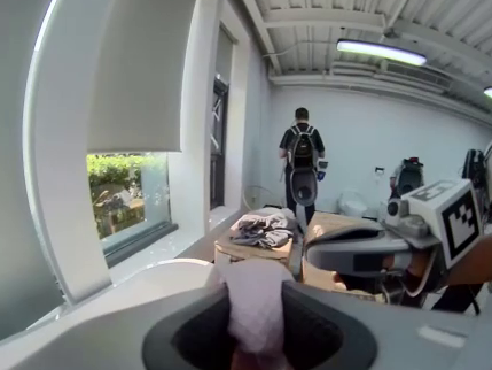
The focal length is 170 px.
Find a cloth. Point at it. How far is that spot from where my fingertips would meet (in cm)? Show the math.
Where the fingertips would meet: at (263, 278), depth ≈ 11.0 cm
Cloth: at (272, 230), depth ≈ 118.9 cm
Forward = object depth − fingertip depth = 118.9 − 11.0 = 107.9 cm
Right of the fingertips ≈ 13.4 cm
Down from the fingertips ≈ 16.7 cm
Total distance = √(forward² + right² + down²) = √(107.9² + 13.4² + 16.7²) = 110.0 cm
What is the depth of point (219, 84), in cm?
167.2
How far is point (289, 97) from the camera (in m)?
2.937
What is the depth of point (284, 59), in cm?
247.2
